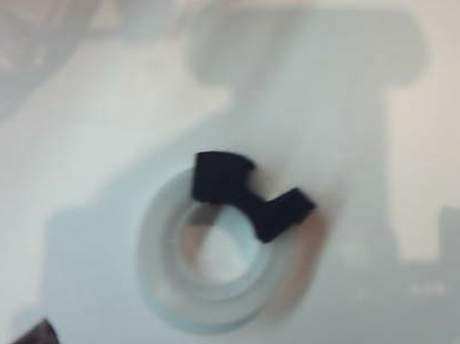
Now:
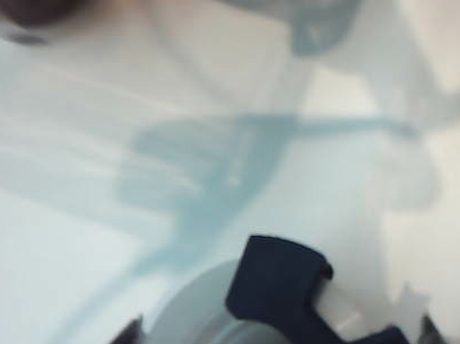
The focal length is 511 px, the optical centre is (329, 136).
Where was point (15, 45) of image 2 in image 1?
out of view
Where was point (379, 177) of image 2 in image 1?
[149, 65]
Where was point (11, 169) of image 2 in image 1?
out of view
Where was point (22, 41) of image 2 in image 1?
out of view
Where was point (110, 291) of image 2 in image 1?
out of view
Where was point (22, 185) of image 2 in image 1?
out of view
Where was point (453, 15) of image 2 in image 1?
out of view
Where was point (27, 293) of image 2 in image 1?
out of view
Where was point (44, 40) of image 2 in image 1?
out of view
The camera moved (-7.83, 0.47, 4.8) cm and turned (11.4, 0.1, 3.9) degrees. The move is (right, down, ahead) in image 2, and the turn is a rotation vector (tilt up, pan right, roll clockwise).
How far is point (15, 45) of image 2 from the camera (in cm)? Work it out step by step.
Same point in image 1: out of view, so can't triangulate
Depth by eye ~ 14.8 cm
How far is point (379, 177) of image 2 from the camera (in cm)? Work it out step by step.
Same point in image 1: (149, 65)
Lens distortion: small
Corrected for the turn = (149, 65) rotated by (-11.4, -0.1, -3.9) degrees = (148, 179)
Disparity in x = 148 - 379 = -231 px
Pixels from centre = 148 - 329 = -181 px
Depth = (focal length * move right - pixels from centre * move ahead) / disparity = (511 * (-7.83) - (-181) * 4.8) / (-231) = (-4001.13 - (-868.8)) / (-231) = -3132.33 / (-231) = 13.6 cm
